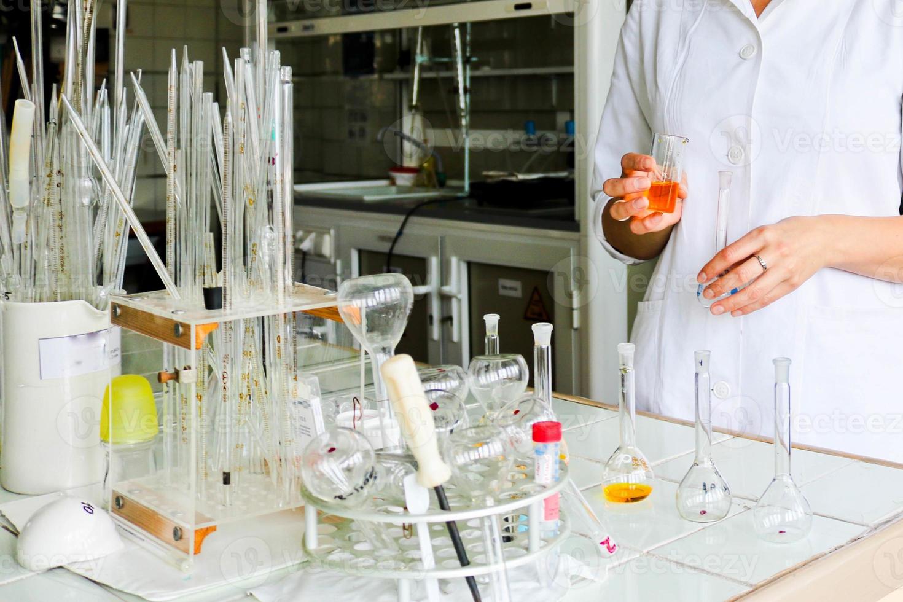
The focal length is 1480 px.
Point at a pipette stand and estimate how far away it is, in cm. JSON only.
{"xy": [178, 470], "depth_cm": 127.2}
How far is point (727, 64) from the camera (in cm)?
169.9
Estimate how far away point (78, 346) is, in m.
1.371
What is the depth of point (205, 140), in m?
1.284
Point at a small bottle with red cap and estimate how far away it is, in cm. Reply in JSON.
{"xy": [547, 470], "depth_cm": 112.9}
